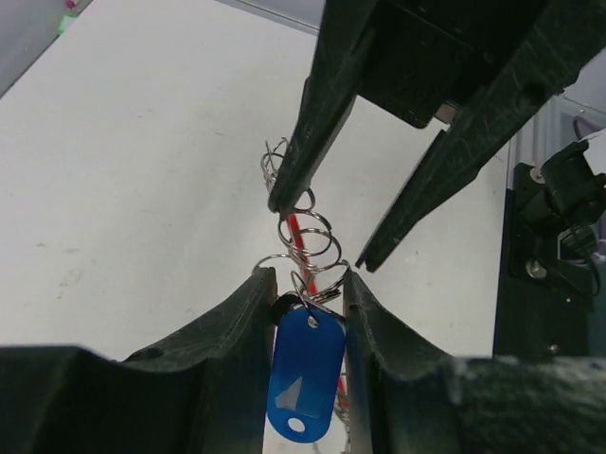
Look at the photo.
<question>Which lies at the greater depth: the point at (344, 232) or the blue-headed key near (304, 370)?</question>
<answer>the point at (344, 232)</answer>
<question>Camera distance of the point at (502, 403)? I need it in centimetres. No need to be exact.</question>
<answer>3 centimetres</answer>
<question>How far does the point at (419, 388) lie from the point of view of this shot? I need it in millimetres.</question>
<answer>37 millimetres</answer>
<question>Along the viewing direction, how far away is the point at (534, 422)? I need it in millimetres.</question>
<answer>29 millimetres</answer>
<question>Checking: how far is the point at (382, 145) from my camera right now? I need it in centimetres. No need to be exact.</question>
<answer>61 centimetres</answer>
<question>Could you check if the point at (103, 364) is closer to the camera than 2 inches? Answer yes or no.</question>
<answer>yes</answer>
